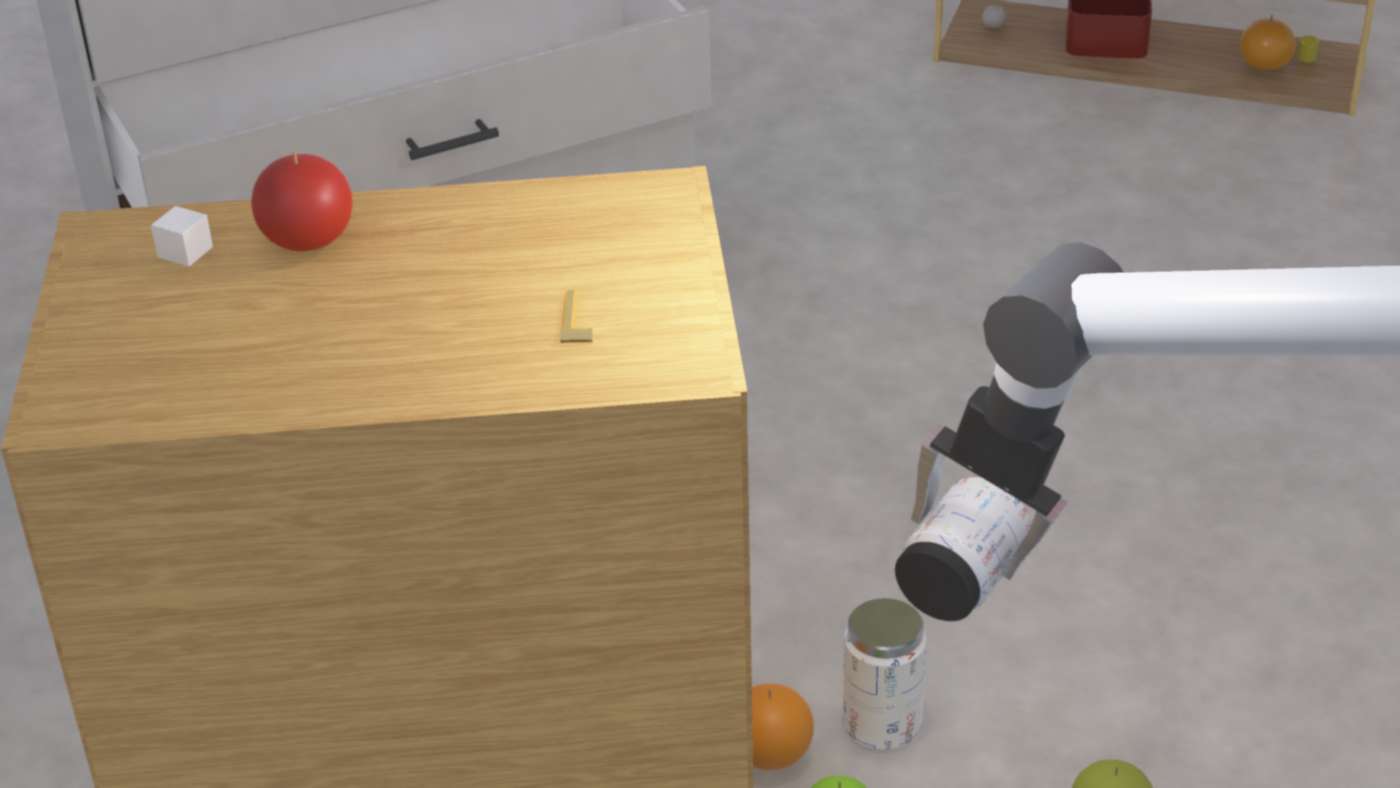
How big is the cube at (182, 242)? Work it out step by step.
Real size ≈ 4.7 cm
Edge pixels: (176, 206), (187, 265)
Size in pixels = √((187 − 176)² + (265 − 206)²) = 60 px
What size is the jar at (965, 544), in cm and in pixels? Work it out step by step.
Real size ≈ 12.0 cm
Edge pixels: (917, 607), (1006, 493)
Size in pixels = √((1006 − 917)² + (607 − 493)²) = 145 px
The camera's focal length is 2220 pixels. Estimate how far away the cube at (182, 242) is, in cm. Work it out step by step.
Depth = focal length × real size / size in pixels = 2220 × 4.7 / 60 = 173.9 cm
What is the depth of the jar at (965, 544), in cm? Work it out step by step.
Depth = focal length × real size / size in pixels = 2220 × 12.0 / 145 = 183.7 cm
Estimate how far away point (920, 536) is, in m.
1.81
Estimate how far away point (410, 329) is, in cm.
158.6
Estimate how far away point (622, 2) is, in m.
2.71
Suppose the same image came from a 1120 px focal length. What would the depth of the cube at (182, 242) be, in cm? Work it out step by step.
Depth = focal length × real size / size in pixels = 1120 × 4.7 / 60 = 87.7 cm
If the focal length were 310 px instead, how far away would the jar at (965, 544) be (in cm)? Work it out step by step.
Depth = focal length × real size / size in pixels = 310 × 12.0 / 145 = 25.7 cm
